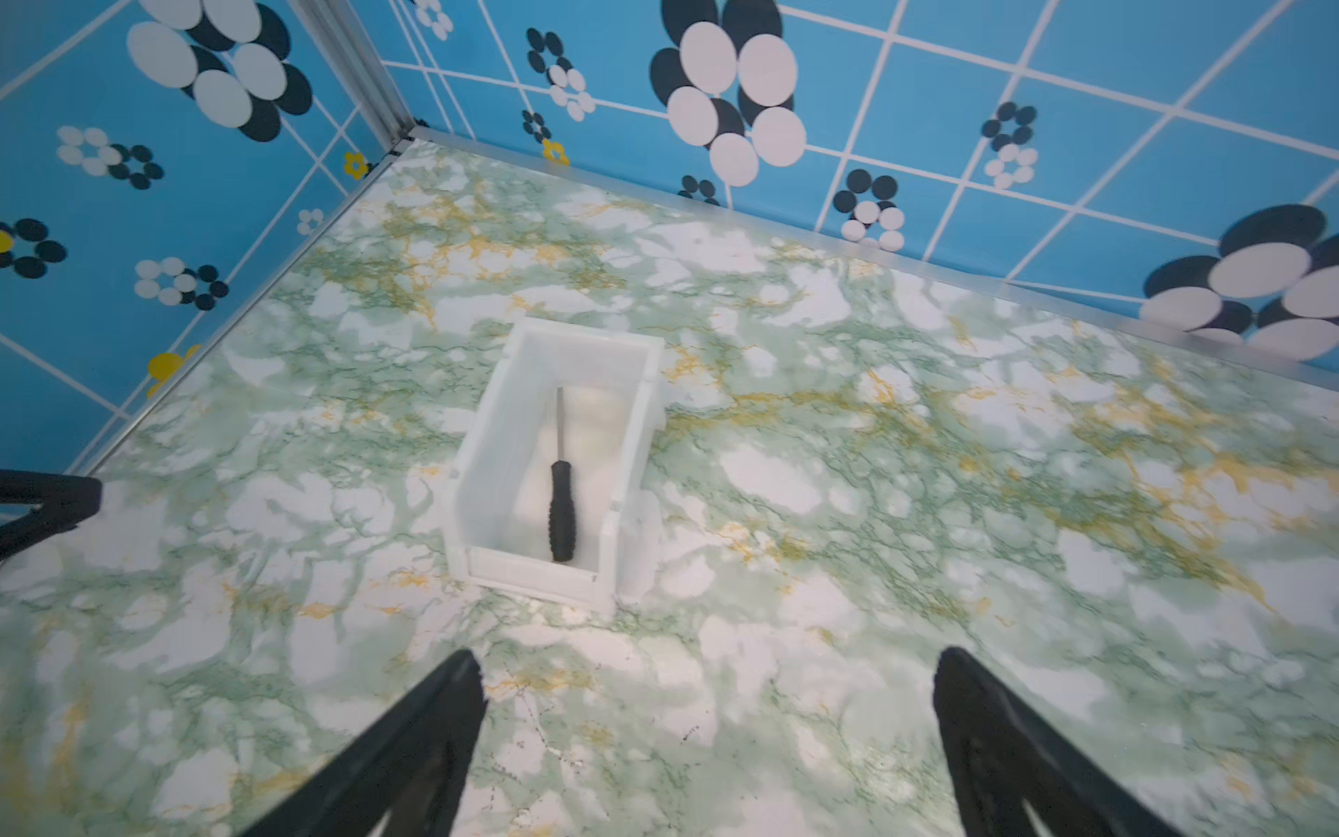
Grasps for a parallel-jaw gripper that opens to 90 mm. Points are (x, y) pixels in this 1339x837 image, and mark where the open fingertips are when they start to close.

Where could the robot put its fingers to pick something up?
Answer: [[613, 455], [660, 467]]

